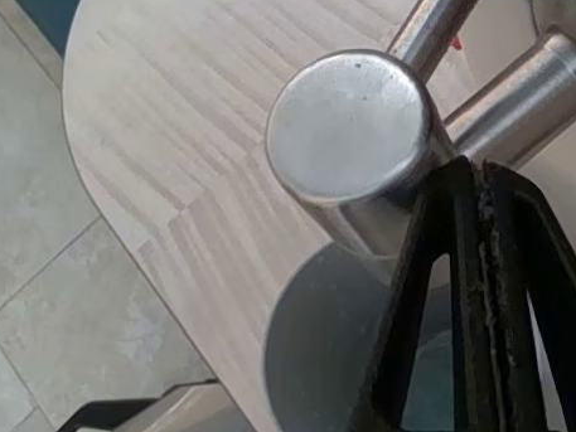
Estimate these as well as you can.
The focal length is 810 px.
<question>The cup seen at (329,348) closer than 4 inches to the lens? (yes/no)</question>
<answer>no</answer>
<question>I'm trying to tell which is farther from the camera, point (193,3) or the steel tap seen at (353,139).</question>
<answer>Point (193,3) is the more distant one.</answer>
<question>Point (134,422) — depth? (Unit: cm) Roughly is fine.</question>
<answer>About 98 centimeters from the camera.</answer>
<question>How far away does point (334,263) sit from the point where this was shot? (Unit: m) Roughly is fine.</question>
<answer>I'd estimate 0.23 meters.</answer>
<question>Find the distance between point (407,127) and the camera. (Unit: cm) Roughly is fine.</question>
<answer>11 centimeters or so.</answer>
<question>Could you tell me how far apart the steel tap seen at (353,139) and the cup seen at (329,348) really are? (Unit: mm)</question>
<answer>Around 120 millimeters.</answer>
